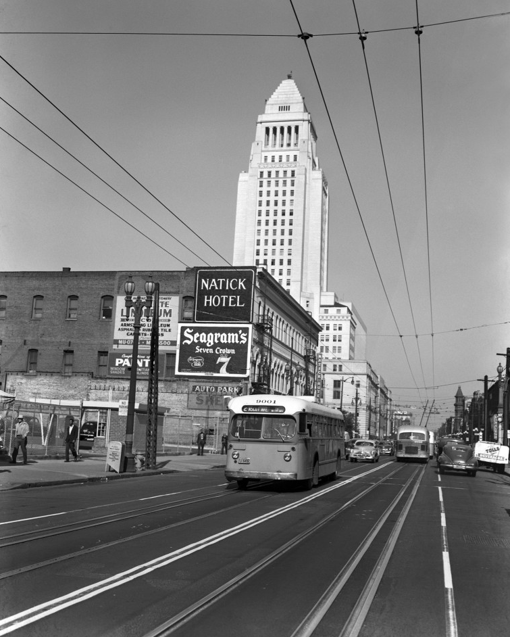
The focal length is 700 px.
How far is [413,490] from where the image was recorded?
23.0 meters

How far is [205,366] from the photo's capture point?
184ft

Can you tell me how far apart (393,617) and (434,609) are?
2.02 feet

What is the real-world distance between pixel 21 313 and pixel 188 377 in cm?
1671

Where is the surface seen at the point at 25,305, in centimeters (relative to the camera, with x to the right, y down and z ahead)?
(-2054, -111, 6252)

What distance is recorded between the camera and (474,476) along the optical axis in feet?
114

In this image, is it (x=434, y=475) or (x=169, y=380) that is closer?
(x=434, y=475)

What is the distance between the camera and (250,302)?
5739 centimetres

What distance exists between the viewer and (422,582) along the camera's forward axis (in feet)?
27.2

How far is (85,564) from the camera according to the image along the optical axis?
837 cm

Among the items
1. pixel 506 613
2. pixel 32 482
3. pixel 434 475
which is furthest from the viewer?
pixel 434 475

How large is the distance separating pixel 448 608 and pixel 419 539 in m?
4.91

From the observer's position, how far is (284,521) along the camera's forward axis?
13.5 metres

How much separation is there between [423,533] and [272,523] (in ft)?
8.87

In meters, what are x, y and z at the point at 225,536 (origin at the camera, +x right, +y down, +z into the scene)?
(-0.47, 3.43, 11.09)

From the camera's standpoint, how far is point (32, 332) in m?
62.0

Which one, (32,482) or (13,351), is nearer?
(32,482)

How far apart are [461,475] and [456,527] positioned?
2437 centimetres

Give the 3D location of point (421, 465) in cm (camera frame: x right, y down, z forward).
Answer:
(1120, 991, 4755)

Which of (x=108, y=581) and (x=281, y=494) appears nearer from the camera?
(x=108, y=581)

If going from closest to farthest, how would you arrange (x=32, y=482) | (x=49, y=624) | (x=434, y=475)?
(x=49, y=624), (x=32, y=482), (x=434, y=475)

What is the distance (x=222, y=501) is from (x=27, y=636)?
37.9 feet

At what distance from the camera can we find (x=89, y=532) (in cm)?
1093
